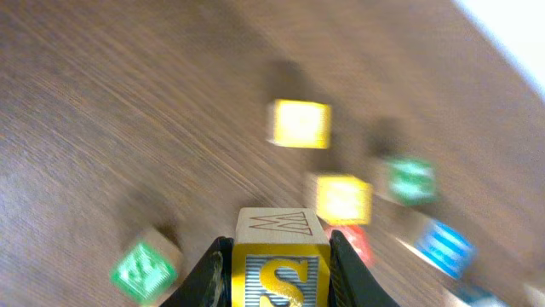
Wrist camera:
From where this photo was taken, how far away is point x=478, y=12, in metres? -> around 0.246 metres
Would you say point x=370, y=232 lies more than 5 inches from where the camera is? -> yes
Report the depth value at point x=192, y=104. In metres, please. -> around 0.205 metres
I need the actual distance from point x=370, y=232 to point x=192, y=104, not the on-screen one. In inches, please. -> around 7.2 inches
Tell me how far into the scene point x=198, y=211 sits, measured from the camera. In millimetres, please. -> around 209 millimetres
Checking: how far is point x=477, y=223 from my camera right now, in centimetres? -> around 26.1 centimetres
